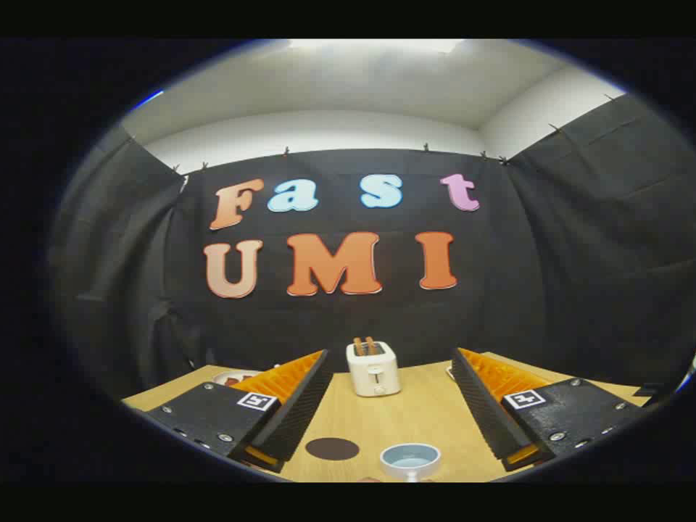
> As seen in the photo, which lies farther from the camera: the spot at column 420, row 170 or the small plate at pixel column 234, row 376?
[A] the spot at column 420, row 170
[B] the small plate at pixel column 234, row 376
A
> As seen in the photo, which lies farther from the camera: the spot at column 575, row 242 or the white toaster at pixel column 373, row 368?
[A] the white toaster at pixel column 373, row 368
[B] the spot at column 575, row 242
B
> As seen in the photo, which lies farther from the camera: the spot at column 307, row 155 or the wooden table at pixel column 409, row 413?
[A] the wooden table at pixel column 409, row 413
[B] the spot at column 307, row 155
B
> As seen in the photo, which lies farther from the camera: the spot at column 413, row 127 or the spot at column 360, row 294?
[A] the spot at column 413, row 127
[B] the spot at column 360, row 294
A
